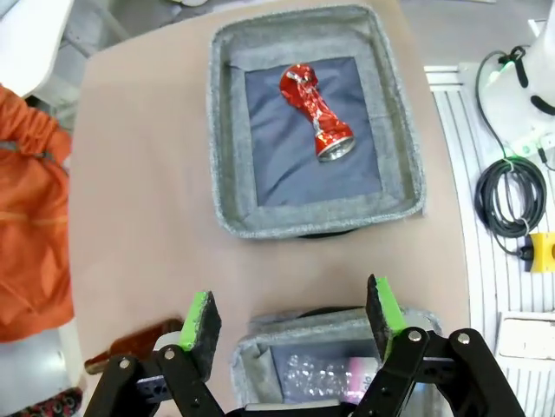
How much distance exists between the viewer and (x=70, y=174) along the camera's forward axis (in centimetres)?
46.3

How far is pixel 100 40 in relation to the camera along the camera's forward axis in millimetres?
1459

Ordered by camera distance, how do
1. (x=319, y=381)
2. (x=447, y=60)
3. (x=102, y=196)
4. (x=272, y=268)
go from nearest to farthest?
1. (x=319, y=381)
2. (x=272, y=268)
3. (x=102, y=196)
4. (x=447, y=60)

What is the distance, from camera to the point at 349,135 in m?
0.353

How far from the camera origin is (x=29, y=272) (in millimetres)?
415

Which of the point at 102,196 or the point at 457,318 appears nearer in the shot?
the point at 457,318

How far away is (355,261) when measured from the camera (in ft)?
1.253

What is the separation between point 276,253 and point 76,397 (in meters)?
1.531

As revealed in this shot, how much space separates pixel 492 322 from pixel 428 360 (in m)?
0.516

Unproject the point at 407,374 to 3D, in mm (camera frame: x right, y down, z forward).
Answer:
(39, 49, 82)

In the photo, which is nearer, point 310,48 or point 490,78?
point 310,48

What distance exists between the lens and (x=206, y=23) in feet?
1.526

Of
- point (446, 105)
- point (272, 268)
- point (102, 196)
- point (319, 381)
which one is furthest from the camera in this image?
point (446, 105)

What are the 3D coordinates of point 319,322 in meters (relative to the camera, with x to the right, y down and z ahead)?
(0.041, 0.109, 0.301)

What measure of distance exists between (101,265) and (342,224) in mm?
369

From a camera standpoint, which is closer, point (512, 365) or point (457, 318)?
point (457, 318)

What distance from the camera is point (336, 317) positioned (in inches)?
12.26

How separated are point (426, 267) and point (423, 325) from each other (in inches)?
11.57

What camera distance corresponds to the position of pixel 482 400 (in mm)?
68

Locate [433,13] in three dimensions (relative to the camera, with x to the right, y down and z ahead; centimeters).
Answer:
(81.5, -105.3, 128.2)

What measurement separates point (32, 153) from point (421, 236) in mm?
685

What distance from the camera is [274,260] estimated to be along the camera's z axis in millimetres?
397

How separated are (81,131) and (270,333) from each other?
470 mm
